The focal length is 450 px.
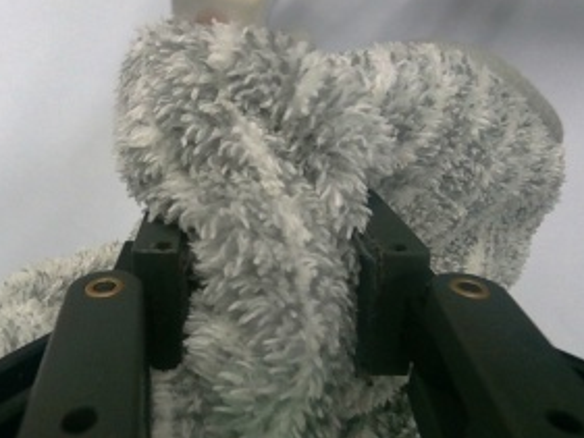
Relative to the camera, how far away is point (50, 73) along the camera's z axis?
21.4cm

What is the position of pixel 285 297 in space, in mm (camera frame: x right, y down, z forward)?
(-1, 14, 80)

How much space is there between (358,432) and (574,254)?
0.563 ft

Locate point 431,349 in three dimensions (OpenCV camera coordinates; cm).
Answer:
(2.2, 2.1, 7.6)

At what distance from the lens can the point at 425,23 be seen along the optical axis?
27.3 cm

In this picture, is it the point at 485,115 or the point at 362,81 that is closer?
the point at 362,81

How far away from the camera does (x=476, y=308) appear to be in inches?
2.96

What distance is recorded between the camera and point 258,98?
0.292ft

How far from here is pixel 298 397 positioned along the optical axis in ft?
0.26

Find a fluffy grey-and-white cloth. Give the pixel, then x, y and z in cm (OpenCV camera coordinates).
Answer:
[333,162], at (0.8, -1.1, 9.2)

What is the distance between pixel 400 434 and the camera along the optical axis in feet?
0.32

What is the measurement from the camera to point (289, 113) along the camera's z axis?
0.09 metres

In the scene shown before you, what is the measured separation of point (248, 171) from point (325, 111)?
20mm

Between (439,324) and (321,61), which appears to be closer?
(439,324)

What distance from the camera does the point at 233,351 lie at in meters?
0.08

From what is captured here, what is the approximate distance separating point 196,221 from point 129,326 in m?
0.03

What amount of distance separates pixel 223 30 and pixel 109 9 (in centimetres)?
18.8

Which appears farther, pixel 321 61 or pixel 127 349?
pixel 321 61
